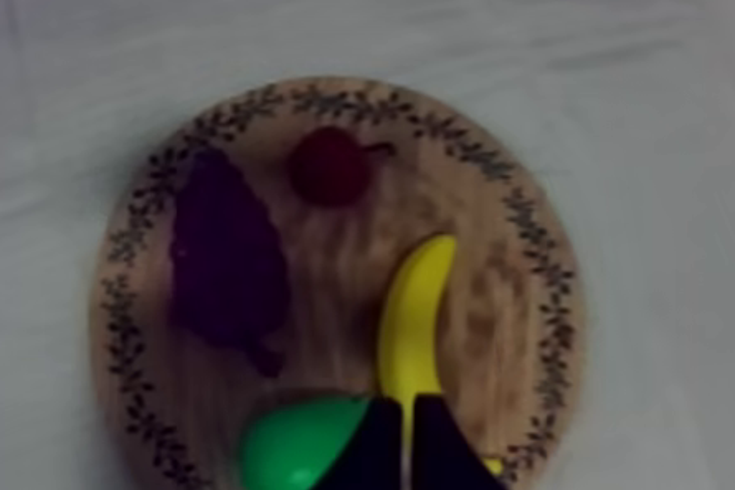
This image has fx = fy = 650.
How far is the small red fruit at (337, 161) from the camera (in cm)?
37.8
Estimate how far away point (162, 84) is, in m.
0.369
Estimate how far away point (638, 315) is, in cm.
43.5
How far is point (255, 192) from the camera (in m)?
0.374
